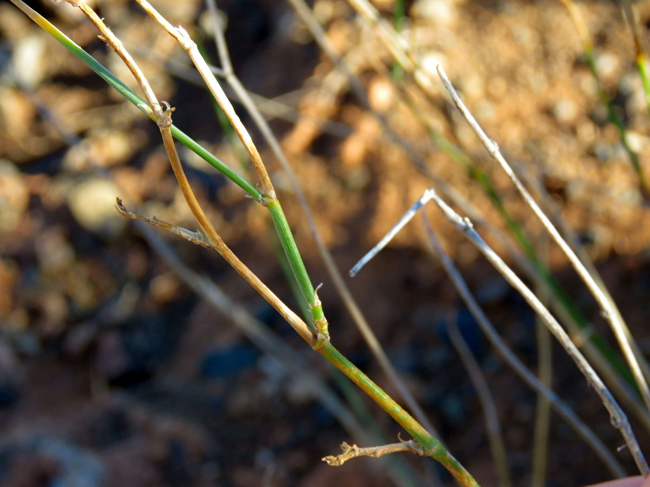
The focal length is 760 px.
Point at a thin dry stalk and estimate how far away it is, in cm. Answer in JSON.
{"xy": [511, 355], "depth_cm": 12.5}
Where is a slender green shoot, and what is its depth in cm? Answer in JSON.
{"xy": [528, 247], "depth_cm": 14.1}
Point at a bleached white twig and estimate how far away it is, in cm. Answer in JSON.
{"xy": [553, 327], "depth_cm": 10.1}
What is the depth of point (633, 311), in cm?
20.1
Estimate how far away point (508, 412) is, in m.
0.205
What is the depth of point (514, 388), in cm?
21.0
